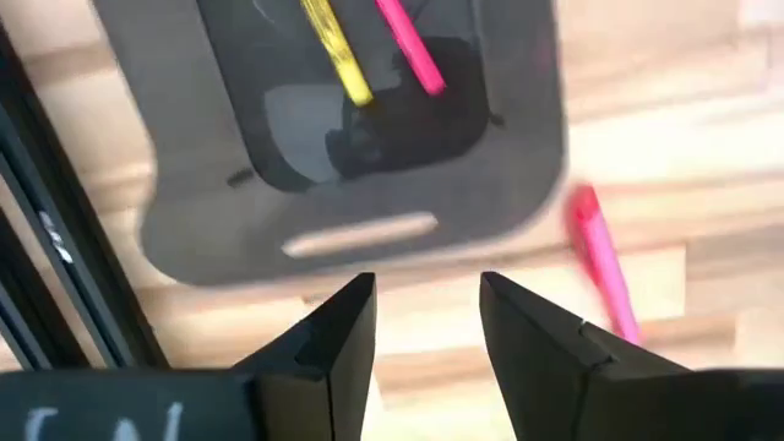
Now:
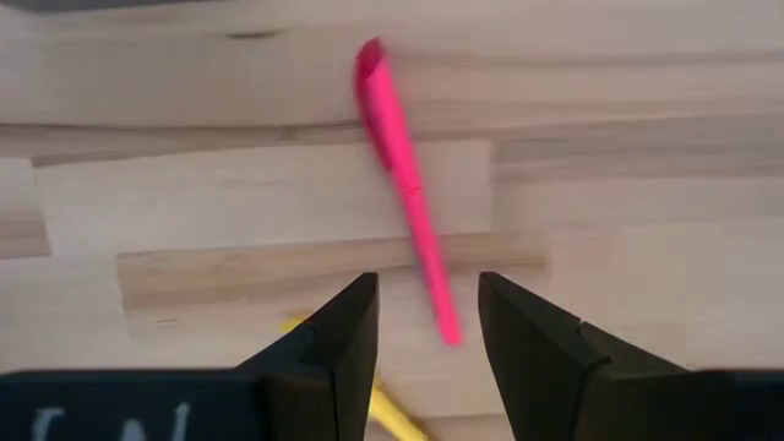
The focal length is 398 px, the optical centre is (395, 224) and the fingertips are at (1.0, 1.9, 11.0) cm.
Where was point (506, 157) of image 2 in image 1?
[698, 258]
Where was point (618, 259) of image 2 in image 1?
out of view
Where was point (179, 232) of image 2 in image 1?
[422, 338]
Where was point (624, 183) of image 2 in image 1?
out of view
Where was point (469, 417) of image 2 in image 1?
out of view
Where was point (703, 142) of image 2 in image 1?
out of view
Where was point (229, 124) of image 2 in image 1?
[458, 259]
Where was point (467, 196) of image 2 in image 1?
[662, 291]
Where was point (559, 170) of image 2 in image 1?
[754, 264]
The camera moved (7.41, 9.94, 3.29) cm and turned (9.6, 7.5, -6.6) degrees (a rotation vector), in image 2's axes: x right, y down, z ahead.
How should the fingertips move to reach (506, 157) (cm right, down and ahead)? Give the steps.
Match in image 1: (698, 258)
Lens distortion: small
Corrected for the turn = (698, 258) rotated by (-9.6, -7.5, 6.6) degrees = (622, 351)
Disparity in y = 351 − 157 = 194 px
Pixels from centre = 351 − 224 = 127 px
Depth = (focal length × move down − pixels from centre × move ahead) ÷ disparity = (398 × 9.94 − 127 × 3.29) ÷ 194 = (3956.12 − 417.83) ÷ 194 = 3538.29 ÷ 194 = 18.2 cm
Right of the camera = (x − centre x) × depth ÷ focal length = (506 − 395) × 18.2 ÷ 398 = 5.1 cm
Down from the camera = (y − centre y) × depth ÷ focal length = (157 − 224) × 18.2 ÷ 398 = -3.1 cm
Offset = (right, down, depth) − fingertips = (5.1, -3.1, 18.2) − (1.0, 1.9, 11.0) = (4.1, -5.0, 7.2) cm
Between the fingers? no
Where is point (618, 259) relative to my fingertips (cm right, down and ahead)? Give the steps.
Match in image 1: out of view, so can't triangulate
Depth by eye ≈ 19.0 cm
Right of the camera = (x − centre x) × depth ÷ focal length = (618 − 395) × 19.0 ÷ 398 = 10.6 cm
Down from the camera = (y − centre y) × depth ÷ focal length = (259 − 224) × 19.0 ÷ 398 = 1.7 cm
Offset = (right, down, depth) − fingertips = (10.6, 1.7, 19.0) − (1.0, 1.9, 11.0) = (9.6, -0.2, 8.0) cm
Between the fingers? no
